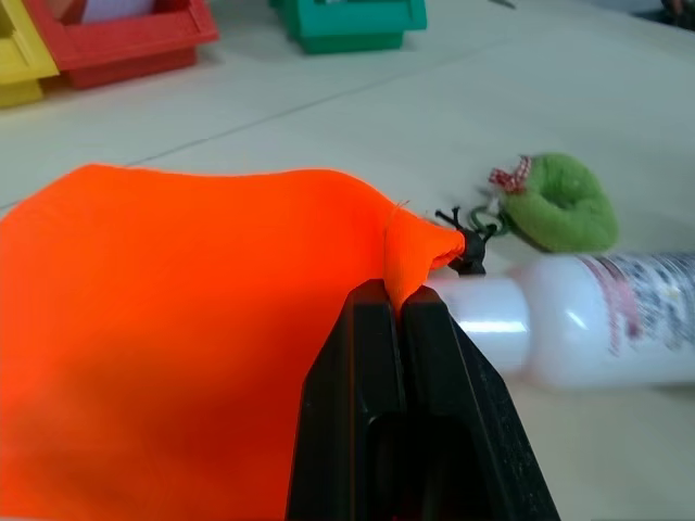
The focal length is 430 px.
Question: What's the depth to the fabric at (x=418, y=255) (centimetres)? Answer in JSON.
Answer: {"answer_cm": 9.9}

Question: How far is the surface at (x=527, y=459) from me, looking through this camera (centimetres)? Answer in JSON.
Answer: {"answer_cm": 5.7}

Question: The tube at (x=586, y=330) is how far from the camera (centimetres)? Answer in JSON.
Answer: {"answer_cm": 12.8}

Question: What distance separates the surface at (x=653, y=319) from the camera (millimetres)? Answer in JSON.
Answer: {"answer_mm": 129}

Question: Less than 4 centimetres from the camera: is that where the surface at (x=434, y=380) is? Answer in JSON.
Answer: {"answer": false}

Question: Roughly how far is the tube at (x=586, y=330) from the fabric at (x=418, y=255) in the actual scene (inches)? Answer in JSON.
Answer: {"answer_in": 2.6}

